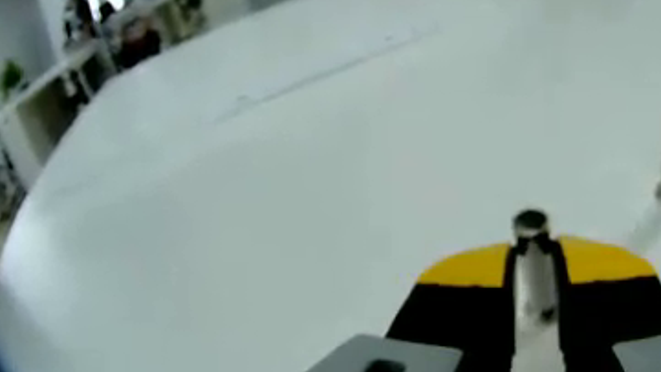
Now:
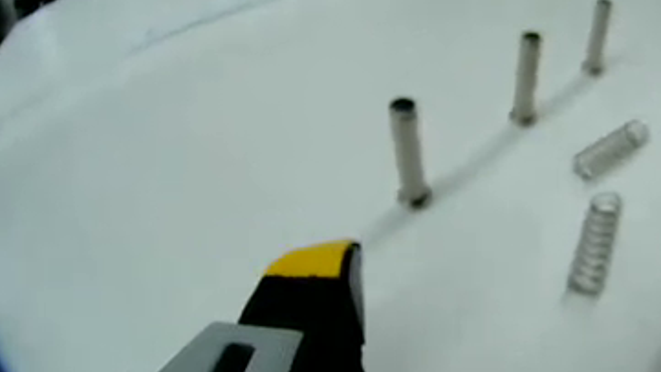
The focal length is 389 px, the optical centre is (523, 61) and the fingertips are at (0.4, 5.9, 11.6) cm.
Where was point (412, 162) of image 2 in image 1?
[542, 277]
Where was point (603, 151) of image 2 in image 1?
out of view
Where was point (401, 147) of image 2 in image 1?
[529, 263]
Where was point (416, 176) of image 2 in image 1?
[546, 290]
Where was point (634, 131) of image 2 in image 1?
out of view
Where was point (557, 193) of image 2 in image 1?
out of view
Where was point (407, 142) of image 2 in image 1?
[536, 258]
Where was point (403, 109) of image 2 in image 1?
[534, 224]
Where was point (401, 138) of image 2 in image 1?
[529, 254]
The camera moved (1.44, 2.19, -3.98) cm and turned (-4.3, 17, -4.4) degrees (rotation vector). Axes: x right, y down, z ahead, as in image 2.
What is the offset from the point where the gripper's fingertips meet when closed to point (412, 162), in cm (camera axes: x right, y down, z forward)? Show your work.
Same point in image 1: (542, 277)
Lens distortion: too large to triangulate
Depth by eye ≈ 15.9 cm
Right of the camera ≈ -4.8 cm
Down from the camera ≈ 4.3 cm
Offset = (right, down, depth) - fingertips = (-4.8, 4.3, 15.9) - (0.4, 5.9, 11.6) = (-5.2, -1.6, 4.3) cm
If I closed now, would that point be between the fingertips? no
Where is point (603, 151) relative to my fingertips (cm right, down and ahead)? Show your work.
Same point in image 1: out of view, so can't triangulate
Depth by eye ≈ 20.8 cm
Right of the camera ≈ 4.4 cm
Down from the camera ≈ 4.9 cm
Offset = (right, down, depth) - fingertips = (4.4, 4.9, 20.8) - (0.4, 5.9, 11.6) = (4.0, -1.0, 9.2) cm
If I closed now, would that point be between the fingertips? no
